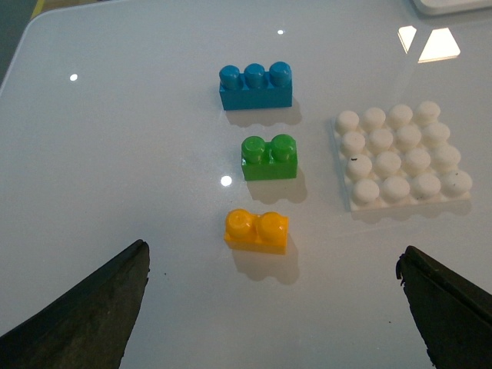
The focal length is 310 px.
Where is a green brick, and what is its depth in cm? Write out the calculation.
Pixel: (265, 161)
Endpoints: (242, 159), (297, 156)
Span in the image = √((297 − 242)² + (159 − 156)²) = 55 px
Physical span ≈ 6.1 cm
Depth = focal length × physical span / span in the image = 310 × 6.1 / 55 = 34.4 cm
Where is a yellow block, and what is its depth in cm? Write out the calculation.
Pixel: (250, 232)
Endpoints: (225, 228), (286, 234)
Span in the image = √((286 − 225)² + (234 − 228)²) = 61 px
Physical span ≈ 5.8 cm
Depth = focal length × physical span / span in the image = 310 × 5.8 / 61 = 29.5 cm
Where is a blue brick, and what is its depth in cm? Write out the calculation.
Pixel: (255, 88)
Endpoints: (219, 88), (292, 83)
Span in the image = √((292 − 219)² + (88 − 83)²) = 73 px
Physical span ≈ 9.4 cm
Depth = focal length × physical span / span in the image = 310 × 9.4 / 73 = 39.9 cm
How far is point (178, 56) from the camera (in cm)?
50.4
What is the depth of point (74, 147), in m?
0.441
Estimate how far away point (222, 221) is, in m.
0.358
